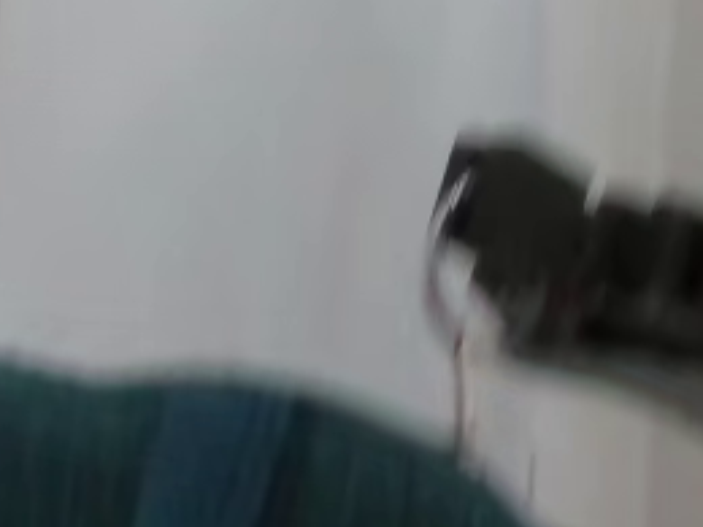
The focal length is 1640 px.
<question>Which is closest to the camera between the spot at pixel x=4, y=120 and the spot at pixel x=369, y=6? Answer in JSON.</question>
<answer>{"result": "spot at pixel x=4, y=120"}</answer>
<question>How far apart are the spot at pixel x=4, y=120 and the spot at pixel x=174, y=174 in real space, point to point, in centimetres? Answer in JSON.</question>
<answer>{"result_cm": 14.6}</answer>
<question>Which has the lower depth value, the spot at pixel x=342, y=360 or the spot at pixel x=174, y=174? Answer in JSON.</question>
<answer>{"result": "spot at pixel x=174, y=174"}</answer>
<question>what depth is the spot at pixel x=604, y=179 at
Use centimetres. Answer in JSON.</question>
<answer>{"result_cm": 149.6}</answer>
<question>If I'm looking through this camera, how far away is the spot at pixel x=350, y=306, in centimetres? Answer in JSON.</question>
<answer>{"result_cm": 102.6}</answer>
<question>How much distance separates the camera from the spot at pixel x=114, y=282, in centimetres? Answer in JSON.</question>
<answer>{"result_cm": 78.1}</answer>
